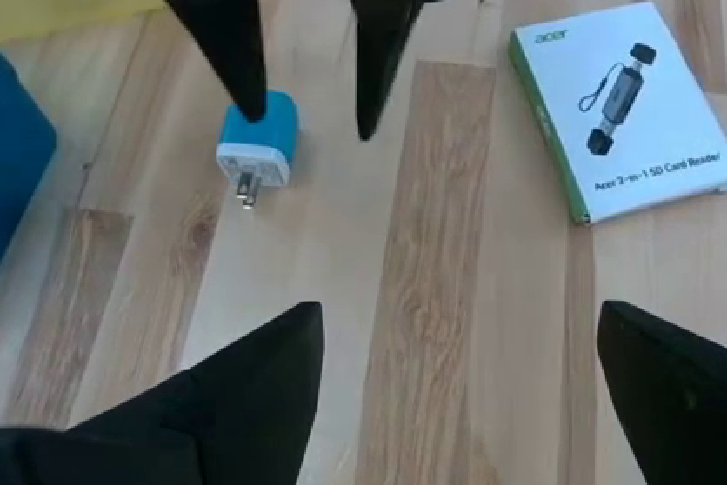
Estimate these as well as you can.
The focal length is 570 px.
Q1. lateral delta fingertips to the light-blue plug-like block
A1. 8.6 centimeters to the left

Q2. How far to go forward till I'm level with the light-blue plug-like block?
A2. 17.2 centimeters

